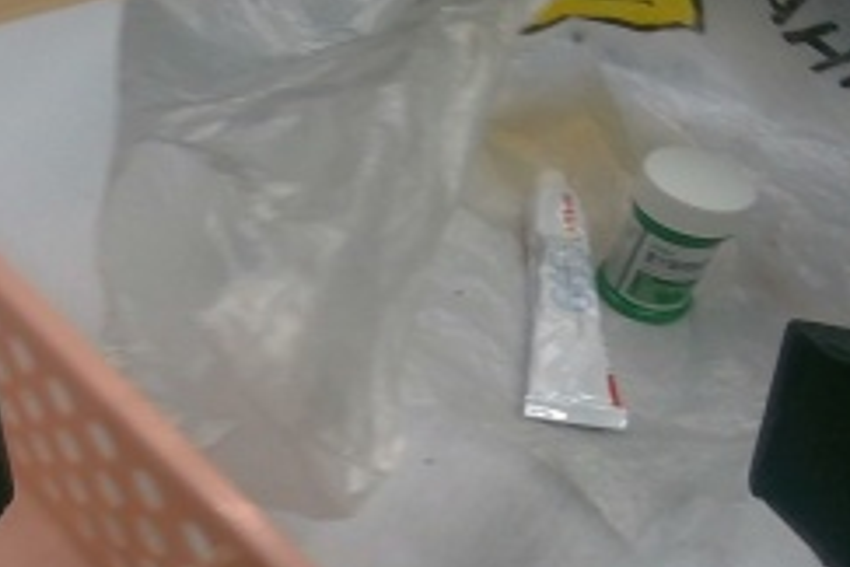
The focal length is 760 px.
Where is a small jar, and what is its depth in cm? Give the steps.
Position in the image: (694, 190)
Edges: (631, 316), (711, 157)
Size in pixels = sqrt((711 - 631)^2 + (316 - 157)^2) = 178 px
Physical size: about 6.3 cm
Distance = focal length * physical size / size in pixels = 760 * 6.3 / 178 = 26.9 cm
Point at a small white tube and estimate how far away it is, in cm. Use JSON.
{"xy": [571, 397], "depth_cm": 25.8}
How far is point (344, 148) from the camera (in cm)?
15.9
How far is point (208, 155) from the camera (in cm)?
16.4
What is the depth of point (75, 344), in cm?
14.5
